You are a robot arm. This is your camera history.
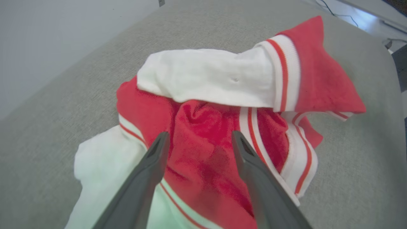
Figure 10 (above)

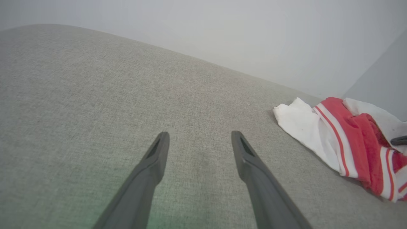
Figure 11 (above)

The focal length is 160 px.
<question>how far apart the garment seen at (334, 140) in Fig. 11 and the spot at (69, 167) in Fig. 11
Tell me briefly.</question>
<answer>approx 30.7 cm</answer>
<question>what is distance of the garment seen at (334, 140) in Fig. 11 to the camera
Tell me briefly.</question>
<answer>About 21.4 cm.</answer>
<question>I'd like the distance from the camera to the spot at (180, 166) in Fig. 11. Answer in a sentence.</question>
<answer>I'd say 14.2 cm.</answer>
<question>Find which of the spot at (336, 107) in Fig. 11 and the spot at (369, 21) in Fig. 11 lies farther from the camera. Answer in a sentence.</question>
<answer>The spot at (369, 21) in Fig. 11 is the more distant one.</answer>
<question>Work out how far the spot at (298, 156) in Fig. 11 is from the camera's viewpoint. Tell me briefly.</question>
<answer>Approximately 19.0 cm.</answer>
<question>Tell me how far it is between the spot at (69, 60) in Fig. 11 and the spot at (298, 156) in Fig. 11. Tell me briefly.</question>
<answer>Close to 33.9 cm.</answer>
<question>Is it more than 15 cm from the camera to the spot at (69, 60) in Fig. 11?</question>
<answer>Yes.</answer>
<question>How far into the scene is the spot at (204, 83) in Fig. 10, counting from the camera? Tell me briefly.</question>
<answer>Somewhere near 13.6 cm.</answer>
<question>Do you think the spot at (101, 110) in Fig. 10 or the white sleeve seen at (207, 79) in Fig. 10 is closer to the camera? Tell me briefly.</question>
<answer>Going with the white sleeve seen at (207, 79) in Fig. 10.</answer>
